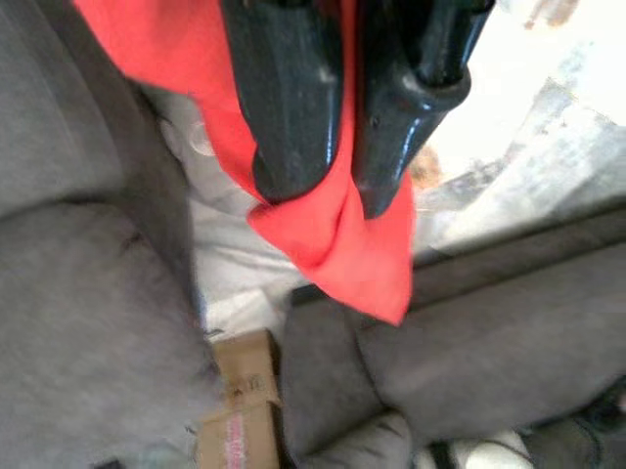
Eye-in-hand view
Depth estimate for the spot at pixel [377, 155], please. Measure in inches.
2.6 inches
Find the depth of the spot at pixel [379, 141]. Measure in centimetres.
6.4 centimetres
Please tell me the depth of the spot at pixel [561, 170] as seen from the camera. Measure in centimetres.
109.6 centimetres
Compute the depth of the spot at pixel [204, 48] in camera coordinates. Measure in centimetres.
6.7 centimetres
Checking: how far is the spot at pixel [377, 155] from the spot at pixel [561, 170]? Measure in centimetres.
125.0 centimetres
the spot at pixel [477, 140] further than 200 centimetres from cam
no
